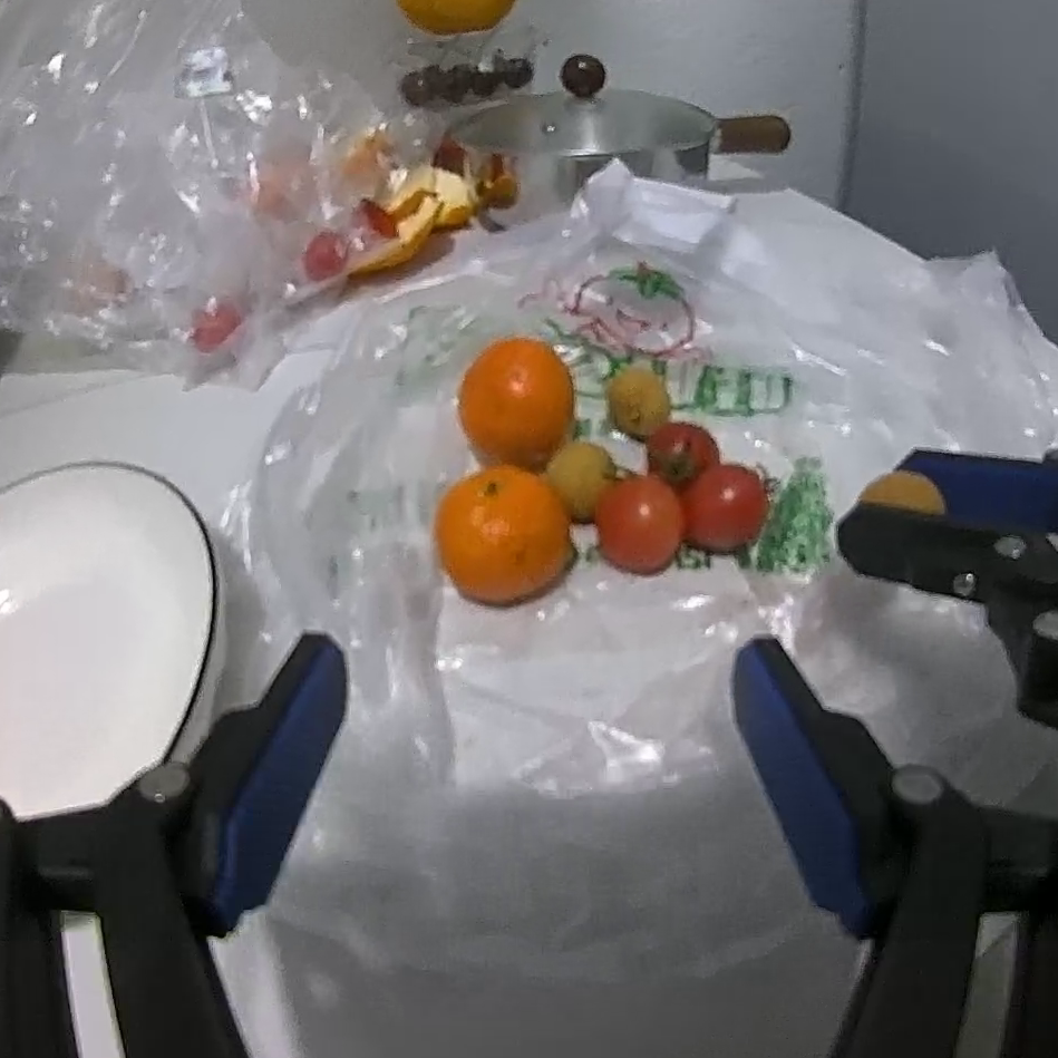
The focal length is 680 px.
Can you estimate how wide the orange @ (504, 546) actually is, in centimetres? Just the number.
3.9

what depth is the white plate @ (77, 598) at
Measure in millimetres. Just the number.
207

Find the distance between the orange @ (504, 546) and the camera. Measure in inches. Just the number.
7.5

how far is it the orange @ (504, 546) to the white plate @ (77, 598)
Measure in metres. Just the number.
0.162

